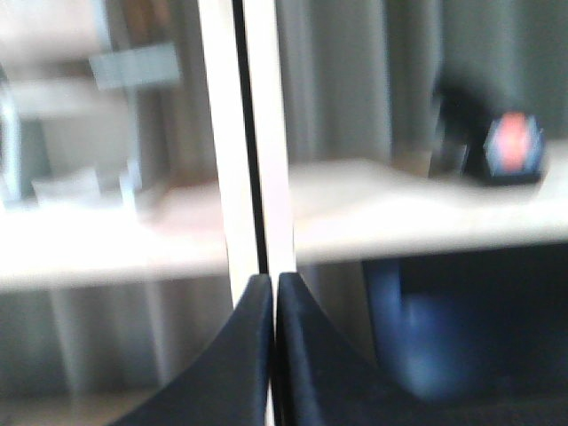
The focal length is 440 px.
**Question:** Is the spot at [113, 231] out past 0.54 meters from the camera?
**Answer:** No.

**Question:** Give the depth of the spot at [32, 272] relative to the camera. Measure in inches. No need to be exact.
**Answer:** 12 inches.

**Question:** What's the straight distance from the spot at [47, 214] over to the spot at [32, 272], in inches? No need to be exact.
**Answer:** 3 inches.

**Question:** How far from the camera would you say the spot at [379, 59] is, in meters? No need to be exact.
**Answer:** 0.63 meters.

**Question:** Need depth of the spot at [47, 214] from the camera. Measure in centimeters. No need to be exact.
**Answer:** 36 centimeters.

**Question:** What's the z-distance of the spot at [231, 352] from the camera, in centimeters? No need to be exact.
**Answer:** 8 centimeters.

